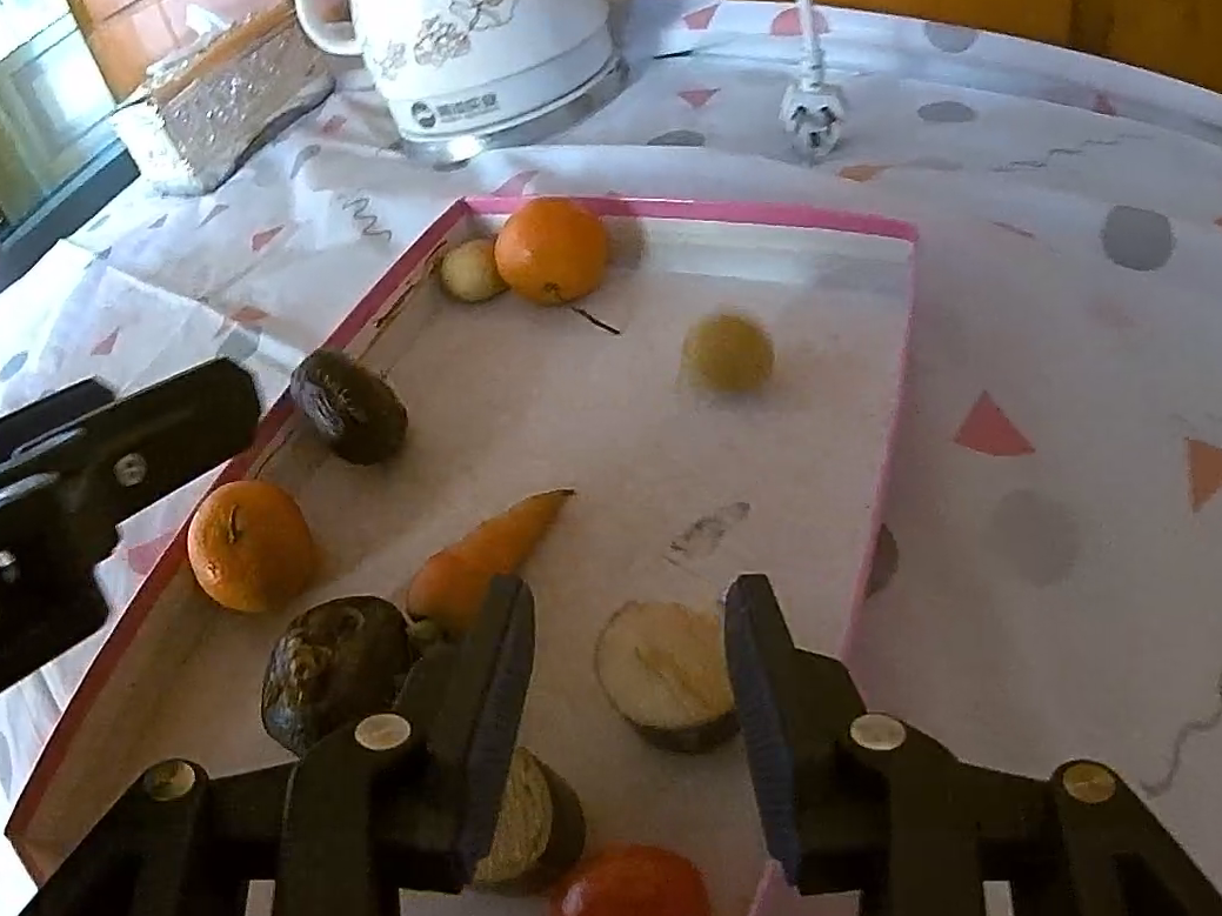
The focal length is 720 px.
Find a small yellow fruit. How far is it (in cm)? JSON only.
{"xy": [725, 352], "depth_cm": 21.1}
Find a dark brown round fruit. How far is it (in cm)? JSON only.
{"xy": [339, 394], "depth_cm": 21.7}
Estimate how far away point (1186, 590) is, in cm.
14.8
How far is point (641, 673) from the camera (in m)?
0.14
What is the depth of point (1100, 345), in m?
0.21
